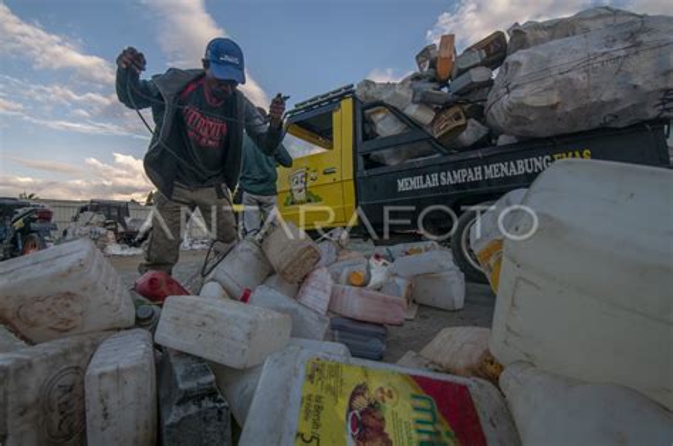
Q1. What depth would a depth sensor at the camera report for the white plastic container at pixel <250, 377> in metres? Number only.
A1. 0.86

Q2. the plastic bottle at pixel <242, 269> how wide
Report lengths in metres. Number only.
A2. 0.19

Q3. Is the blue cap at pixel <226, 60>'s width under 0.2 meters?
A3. Yep.

